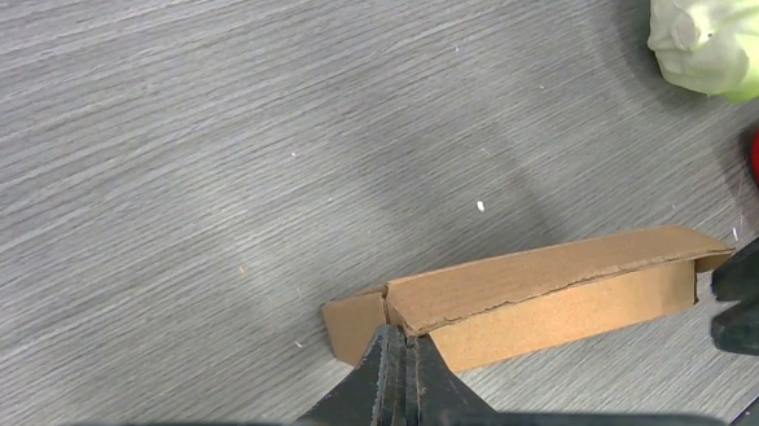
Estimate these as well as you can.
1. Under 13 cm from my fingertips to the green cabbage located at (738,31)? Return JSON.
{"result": false}
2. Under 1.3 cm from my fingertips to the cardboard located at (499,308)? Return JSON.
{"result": false}
